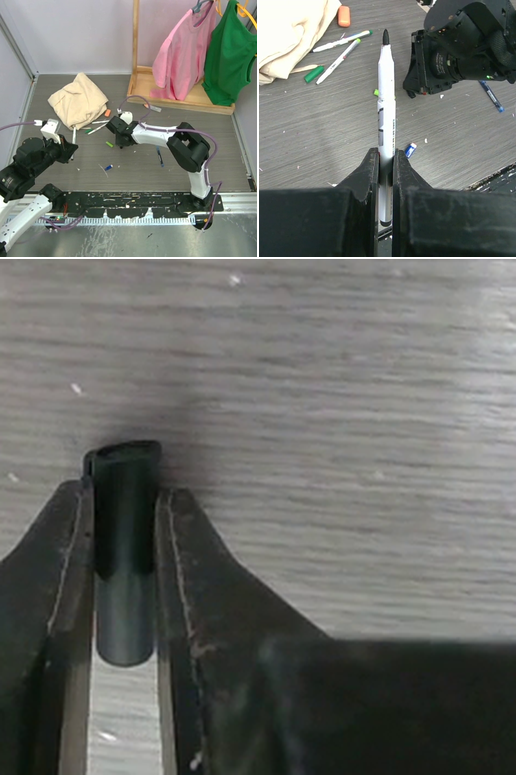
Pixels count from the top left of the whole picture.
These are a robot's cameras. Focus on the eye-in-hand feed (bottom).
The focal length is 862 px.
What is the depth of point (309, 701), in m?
0.035
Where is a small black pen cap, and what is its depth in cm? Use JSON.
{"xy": [123, 516], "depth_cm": 14.2}
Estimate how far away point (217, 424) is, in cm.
14.7
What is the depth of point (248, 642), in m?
0.081
